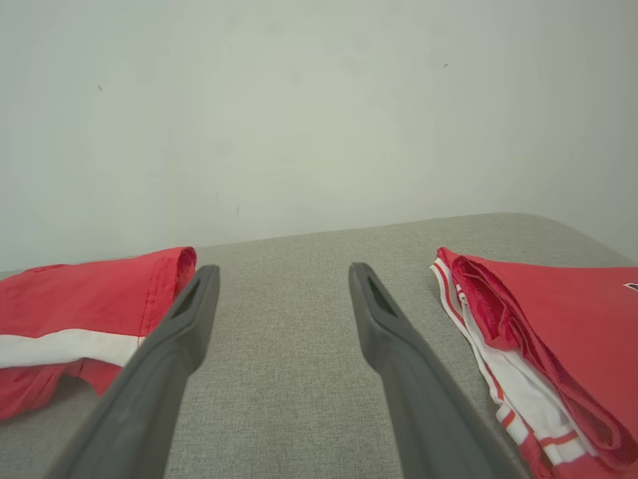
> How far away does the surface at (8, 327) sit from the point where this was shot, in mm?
218 millimetres
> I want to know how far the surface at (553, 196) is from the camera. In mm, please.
624 millimetres
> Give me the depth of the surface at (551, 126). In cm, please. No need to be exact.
58 centimetres
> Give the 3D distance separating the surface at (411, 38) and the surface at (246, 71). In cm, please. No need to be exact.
26 centimetres
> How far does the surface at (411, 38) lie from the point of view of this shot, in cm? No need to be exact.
53 centimetres
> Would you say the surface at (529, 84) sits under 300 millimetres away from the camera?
nope
